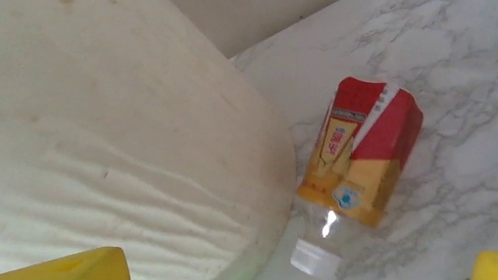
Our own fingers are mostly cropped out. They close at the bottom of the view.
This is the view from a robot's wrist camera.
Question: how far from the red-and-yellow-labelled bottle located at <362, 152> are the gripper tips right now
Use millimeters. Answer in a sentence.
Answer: The red-and-yellow-labelled bottle located at <362, 152> sits 152 millimeters from the gripper's fingertips.

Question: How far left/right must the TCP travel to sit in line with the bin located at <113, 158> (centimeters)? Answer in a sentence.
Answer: The lateral offset of the bin located at <113, 158> from the gripper fingertips is 8.7 centimeters to the left.

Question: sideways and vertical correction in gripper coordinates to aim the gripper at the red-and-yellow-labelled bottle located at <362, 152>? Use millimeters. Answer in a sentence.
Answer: The alignment correction needed for the red-and-yellow-labelled bottle located at <362, 152> in the gripper frame is 38 millimeters to the right and 46 millimeters down.

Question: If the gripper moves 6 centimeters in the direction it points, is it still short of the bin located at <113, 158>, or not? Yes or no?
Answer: yes

